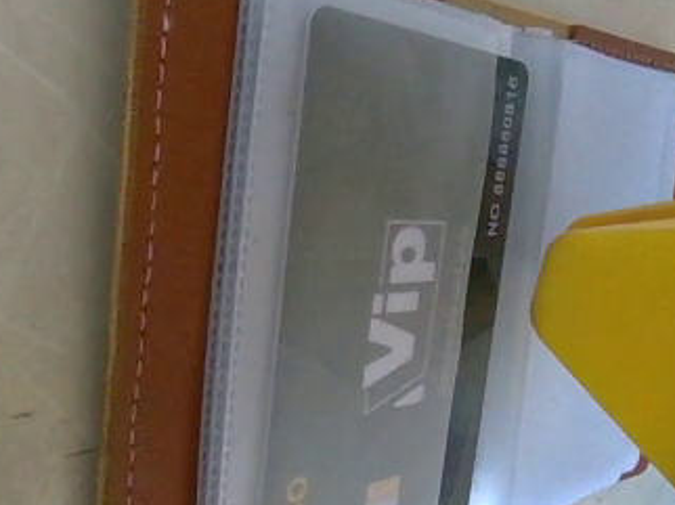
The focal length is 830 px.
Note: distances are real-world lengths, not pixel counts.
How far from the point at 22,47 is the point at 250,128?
0.03 meters

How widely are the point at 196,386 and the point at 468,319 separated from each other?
56mm

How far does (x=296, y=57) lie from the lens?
0.342ft

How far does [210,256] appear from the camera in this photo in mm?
103

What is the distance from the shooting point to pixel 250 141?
0.332 ft

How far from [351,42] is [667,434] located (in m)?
0.06

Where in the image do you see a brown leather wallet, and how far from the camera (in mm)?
[170, 193], 97 mm

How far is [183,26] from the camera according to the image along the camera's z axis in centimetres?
9.5

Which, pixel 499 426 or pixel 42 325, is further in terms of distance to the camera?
pixel 499 426

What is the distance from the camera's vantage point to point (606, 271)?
4.23 inches

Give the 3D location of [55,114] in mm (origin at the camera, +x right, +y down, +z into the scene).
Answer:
(-33, -16, 95)

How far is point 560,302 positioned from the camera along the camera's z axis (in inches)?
4.53

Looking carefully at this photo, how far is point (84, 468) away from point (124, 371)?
0.02 meters

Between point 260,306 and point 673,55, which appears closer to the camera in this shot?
point 260,306

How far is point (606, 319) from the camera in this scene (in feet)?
0.35

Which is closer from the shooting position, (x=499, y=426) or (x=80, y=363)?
(x=80, y=363)

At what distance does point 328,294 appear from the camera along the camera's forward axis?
0.377 ft

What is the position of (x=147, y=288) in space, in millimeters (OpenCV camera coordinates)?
(-23, 4, 97)
